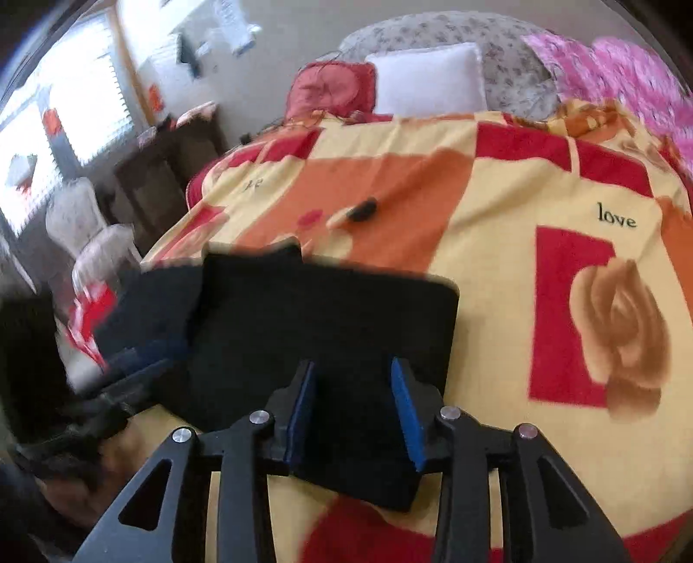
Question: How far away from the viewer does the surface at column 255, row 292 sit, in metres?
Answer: 0.155 metres

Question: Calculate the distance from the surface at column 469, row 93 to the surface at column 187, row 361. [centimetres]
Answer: 84.9 centimetres

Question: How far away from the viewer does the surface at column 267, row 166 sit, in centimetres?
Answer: 31.4 centimetres

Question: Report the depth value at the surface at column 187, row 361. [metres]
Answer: 0.144 metres

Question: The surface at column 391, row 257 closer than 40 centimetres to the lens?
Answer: yep

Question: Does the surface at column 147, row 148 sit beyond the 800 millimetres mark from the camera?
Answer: yep

